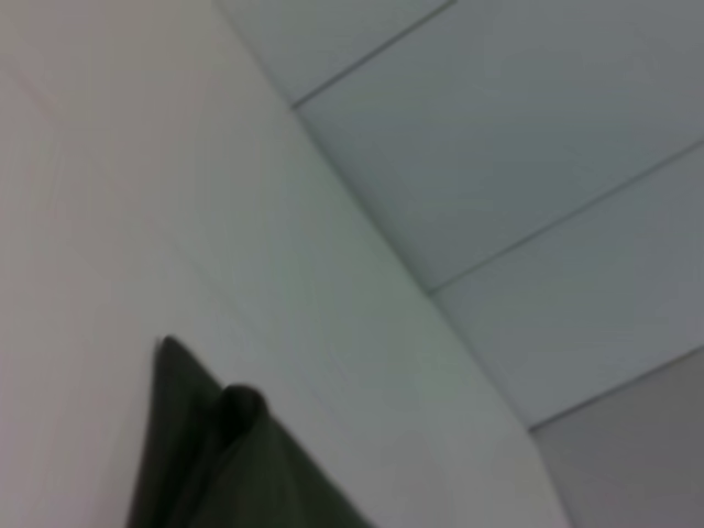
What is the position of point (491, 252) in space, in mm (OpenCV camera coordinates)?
(230, -25, 1054)

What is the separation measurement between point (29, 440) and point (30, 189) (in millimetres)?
122

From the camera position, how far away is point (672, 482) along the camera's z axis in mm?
1023

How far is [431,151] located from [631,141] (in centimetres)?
28.8

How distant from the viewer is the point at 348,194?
3.229 feet

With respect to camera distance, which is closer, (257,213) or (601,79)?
(257,213)

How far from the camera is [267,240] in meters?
0.539

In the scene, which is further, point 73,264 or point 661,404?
point 661,404

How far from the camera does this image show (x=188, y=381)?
0.318 meters

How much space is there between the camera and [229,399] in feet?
1.112

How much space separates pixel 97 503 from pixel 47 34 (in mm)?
284

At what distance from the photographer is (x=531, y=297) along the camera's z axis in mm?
1096

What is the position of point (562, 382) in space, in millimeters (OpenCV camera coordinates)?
(381, 200, 1180)

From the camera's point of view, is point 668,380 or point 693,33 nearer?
point 693,33

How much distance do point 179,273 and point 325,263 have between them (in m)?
0.289

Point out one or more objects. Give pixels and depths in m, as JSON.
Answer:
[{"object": "shirt", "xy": [210, 461], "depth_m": 0.296}]

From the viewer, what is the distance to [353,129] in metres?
0.954

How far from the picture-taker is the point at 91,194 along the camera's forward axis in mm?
337
